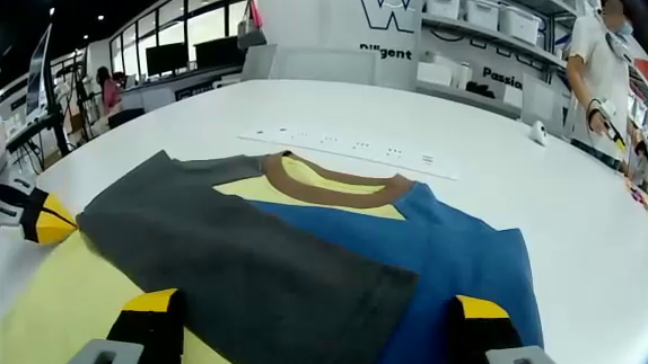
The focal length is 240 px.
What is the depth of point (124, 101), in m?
1.890
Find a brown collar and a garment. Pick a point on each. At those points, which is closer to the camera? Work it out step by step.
Brown collar: at (396, 186), depth ~ 19.8 cm
Garment: at (301, 312), depth ~ 10.5 cm
Comparison: 10.5 < 19.8
Closer to the camera: garment
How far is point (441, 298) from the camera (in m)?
0.104
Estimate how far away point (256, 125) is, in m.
0.364
